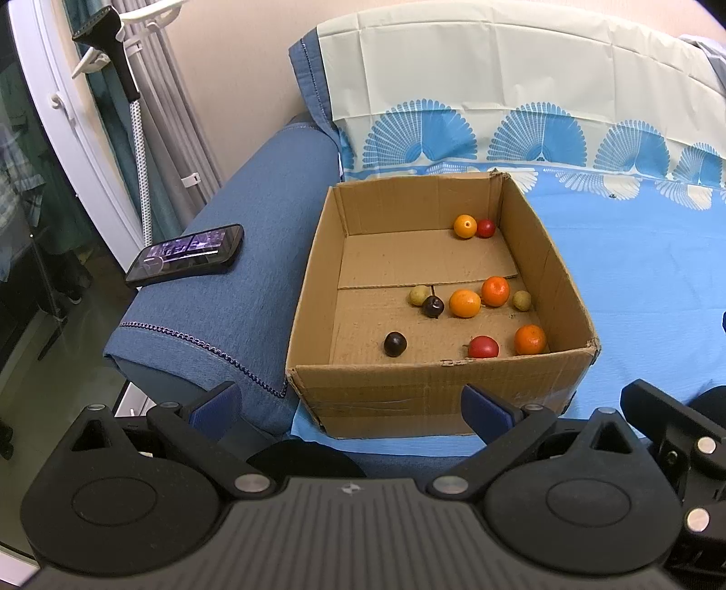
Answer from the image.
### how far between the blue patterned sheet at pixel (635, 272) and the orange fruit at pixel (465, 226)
Around 32.5 cm.

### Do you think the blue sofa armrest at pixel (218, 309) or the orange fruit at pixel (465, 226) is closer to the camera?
The blue sofa armrest.

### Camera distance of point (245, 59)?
Around 77.0 cm.

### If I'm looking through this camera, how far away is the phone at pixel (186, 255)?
Around 36.7 cm.

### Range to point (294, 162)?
Around 58.6 cm.

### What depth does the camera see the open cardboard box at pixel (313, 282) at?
Around 39.0 cm.

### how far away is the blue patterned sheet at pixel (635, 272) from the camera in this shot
Around 42.8 cm.

